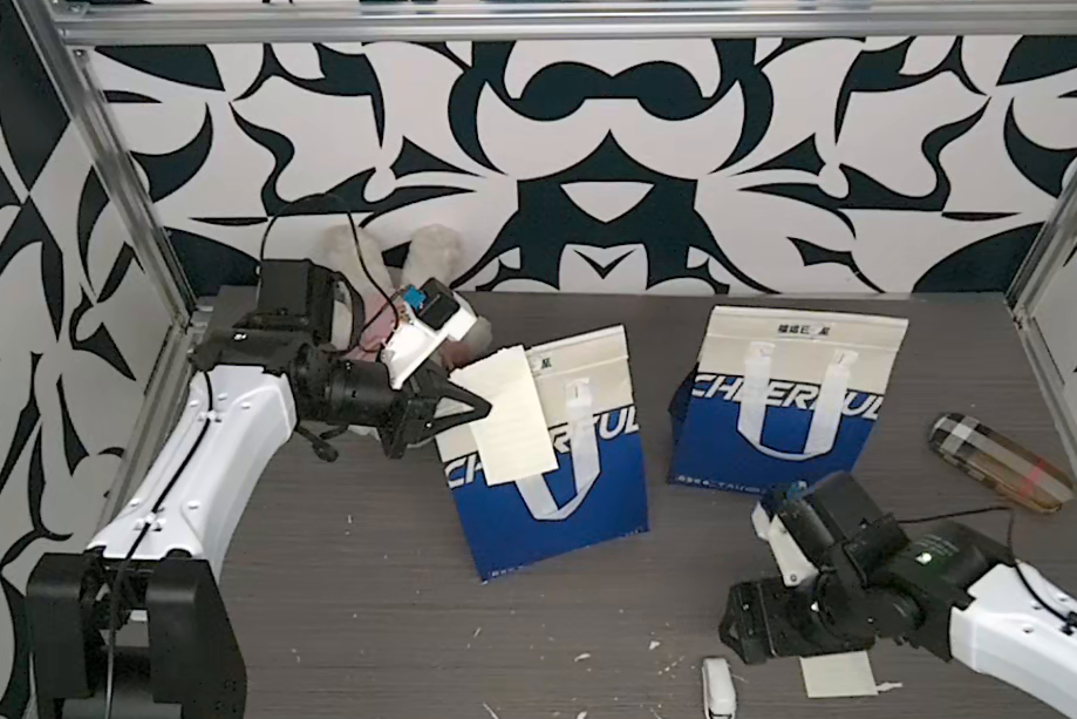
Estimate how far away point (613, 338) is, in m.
0.82
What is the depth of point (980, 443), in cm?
104.1
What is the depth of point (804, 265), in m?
1.24
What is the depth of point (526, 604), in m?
0.94
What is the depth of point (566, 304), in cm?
124.2
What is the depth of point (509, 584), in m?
0.95
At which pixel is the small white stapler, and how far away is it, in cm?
(721, 704), 84.7 cm
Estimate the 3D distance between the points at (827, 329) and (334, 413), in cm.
46.9
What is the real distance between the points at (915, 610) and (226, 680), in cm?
42.8
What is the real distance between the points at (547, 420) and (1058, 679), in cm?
46.3
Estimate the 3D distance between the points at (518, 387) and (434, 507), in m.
0.15
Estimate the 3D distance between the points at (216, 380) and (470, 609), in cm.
43.3
